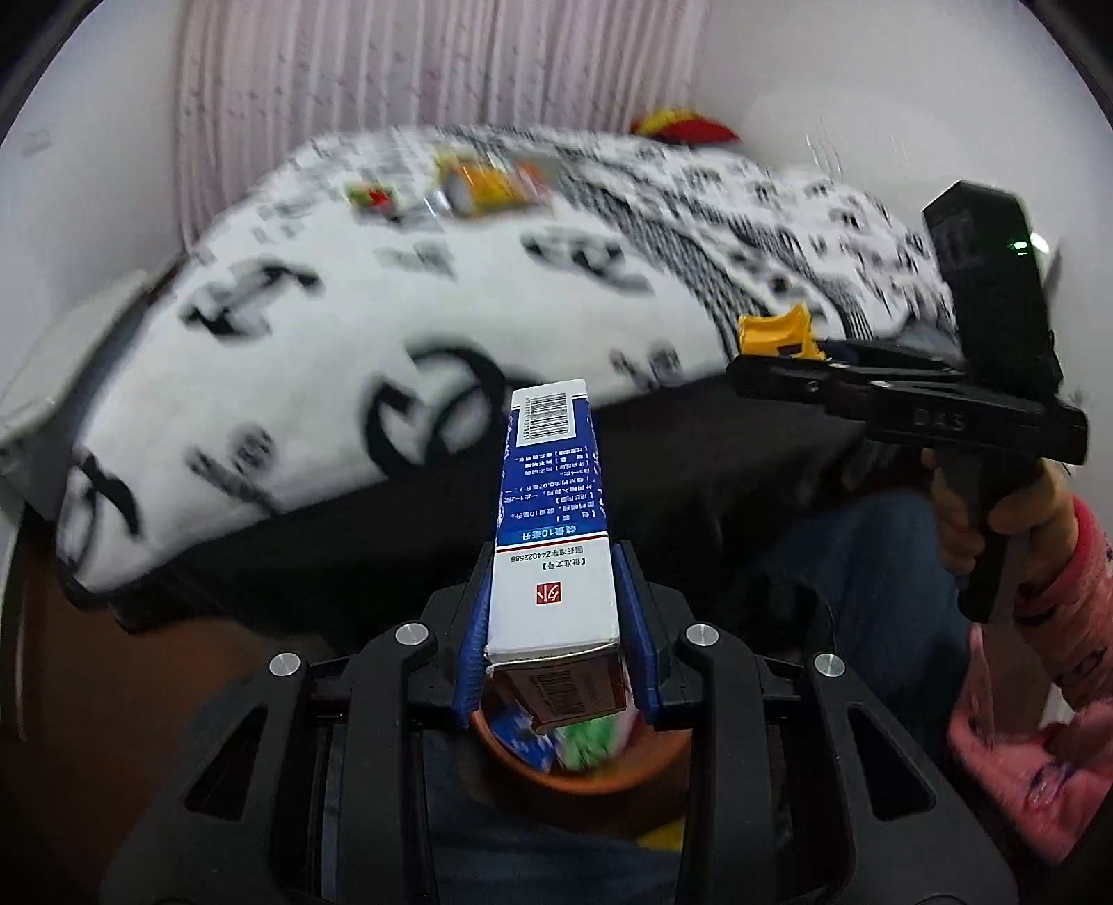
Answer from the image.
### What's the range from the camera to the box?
~9.0 centimeters.

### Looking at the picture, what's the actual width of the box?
~2.9 centimeters.

